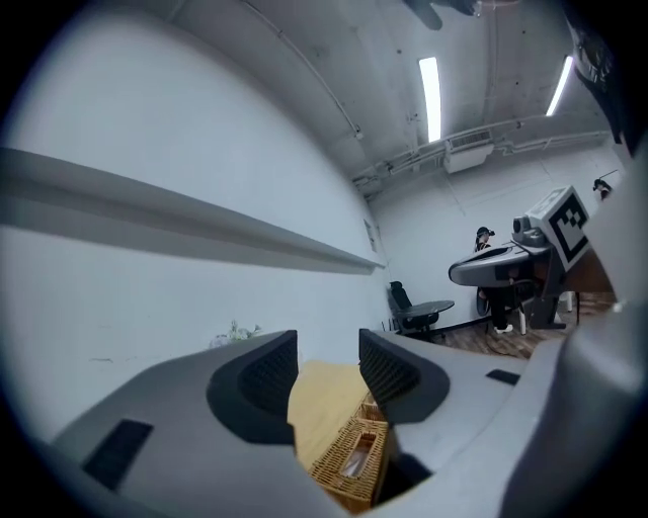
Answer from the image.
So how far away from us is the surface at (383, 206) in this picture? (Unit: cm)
339 cm
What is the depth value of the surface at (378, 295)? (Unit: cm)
250 cm
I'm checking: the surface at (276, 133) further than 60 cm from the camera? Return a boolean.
True
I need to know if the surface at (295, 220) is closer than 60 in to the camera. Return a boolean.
True
